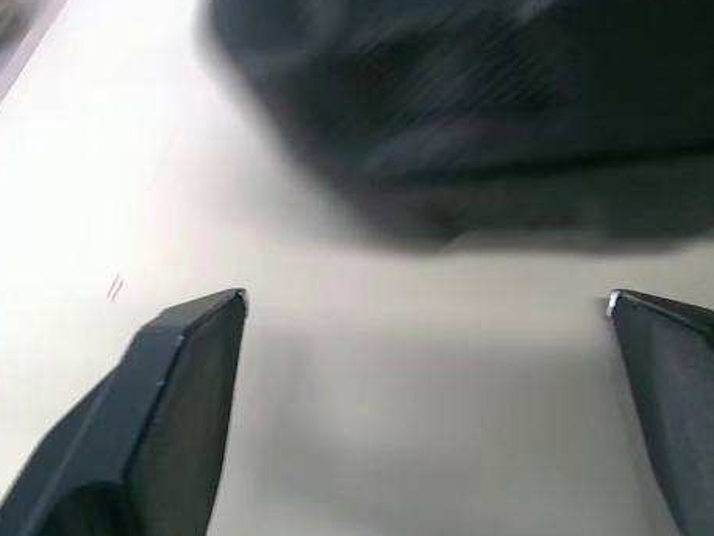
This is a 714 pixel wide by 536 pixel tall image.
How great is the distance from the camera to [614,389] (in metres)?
0.094

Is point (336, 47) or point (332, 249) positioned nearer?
point (336, 47)

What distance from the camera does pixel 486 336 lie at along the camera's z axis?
4.13 inches

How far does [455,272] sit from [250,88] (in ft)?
0.156

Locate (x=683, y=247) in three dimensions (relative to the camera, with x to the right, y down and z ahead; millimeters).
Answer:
(54, -3, 99)

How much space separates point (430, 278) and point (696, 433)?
5.3cm

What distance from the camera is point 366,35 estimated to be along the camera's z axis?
3.18 inches

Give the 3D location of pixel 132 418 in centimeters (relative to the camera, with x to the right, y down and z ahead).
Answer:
(-2.3, 1.6, 6.4)

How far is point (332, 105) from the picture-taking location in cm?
9.2

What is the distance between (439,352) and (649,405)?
1.37 inches

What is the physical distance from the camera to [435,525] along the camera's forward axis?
0.092 meters

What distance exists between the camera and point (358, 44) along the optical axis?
8.2 cm

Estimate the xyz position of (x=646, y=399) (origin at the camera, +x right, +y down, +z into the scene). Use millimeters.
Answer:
(42, 19, 87)

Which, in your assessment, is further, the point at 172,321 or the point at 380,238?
the point at 380,238

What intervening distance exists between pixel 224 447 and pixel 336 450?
0.071ft

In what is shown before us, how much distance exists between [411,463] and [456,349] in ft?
0.068

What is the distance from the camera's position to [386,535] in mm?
93

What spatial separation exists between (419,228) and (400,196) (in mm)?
13

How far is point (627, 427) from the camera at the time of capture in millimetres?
91

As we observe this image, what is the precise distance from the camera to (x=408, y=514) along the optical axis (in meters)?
0.094
